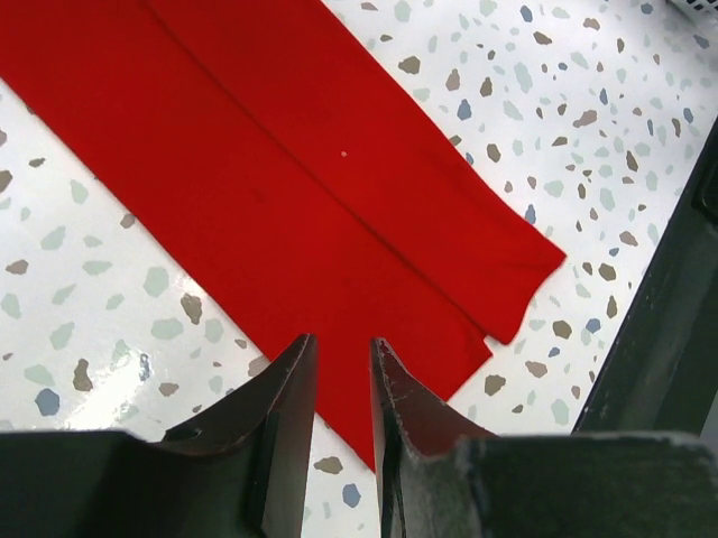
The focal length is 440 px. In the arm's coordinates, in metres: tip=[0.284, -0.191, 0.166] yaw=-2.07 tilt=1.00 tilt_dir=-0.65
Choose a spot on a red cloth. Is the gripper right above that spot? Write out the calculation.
Red cloth: pixel (245, 128)
Where the gripper would land: (297, 339)
Error right in the picture ~ -0.040 m
Error up in the picture ~ 0.144 m
Picture right, in the arm's axes = (cos(yaw), sin(yaw)) = (cos(-2.07), sin(-2.07)) = (-0.479, -0.878)
Picture up, in the arm's axes = (-sin(yaw), cos(yaw)) = (0.878, -0.479)
Move = error right * picture right + error up * picture up = -0.040 * (-0.479, -0.878) + 0.144 * (0.878, -0.479) = (0.146, -0.034) m
New position = tip + move = (0.284, -0.191) + (0.146, -0.034) = (0.430, -0.225) m
Length of the move = sqrt(0.146**2 + (-0.034)**2) = 0.150 m
Lined up (within 0.02 m)? 0.150 >= 0.02, so no
